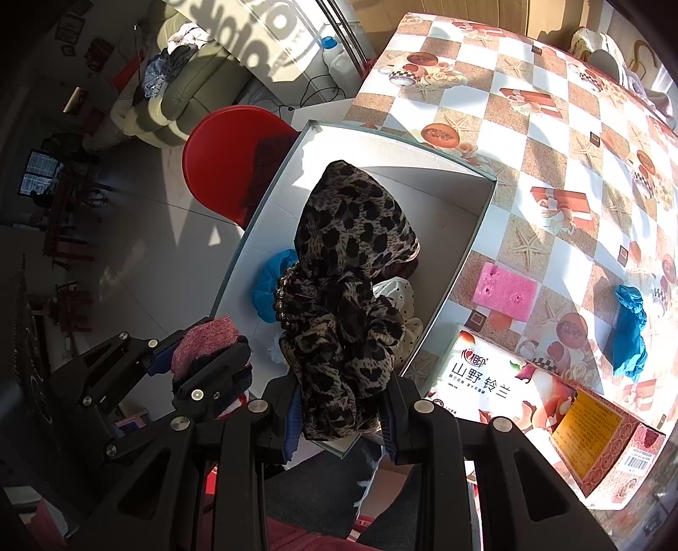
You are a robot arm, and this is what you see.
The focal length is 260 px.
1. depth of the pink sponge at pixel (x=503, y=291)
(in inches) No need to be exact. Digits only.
9
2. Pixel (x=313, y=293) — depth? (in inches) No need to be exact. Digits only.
4
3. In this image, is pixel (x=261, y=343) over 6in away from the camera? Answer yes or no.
yes
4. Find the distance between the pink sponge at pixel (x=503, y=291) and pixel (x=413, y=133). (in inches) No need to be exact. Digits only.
9
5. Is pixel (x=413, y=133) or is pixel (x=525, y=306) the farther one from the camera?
pixel (x=413, y=133)
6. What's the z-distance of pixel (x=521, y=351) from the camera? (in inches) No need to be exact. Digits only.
10
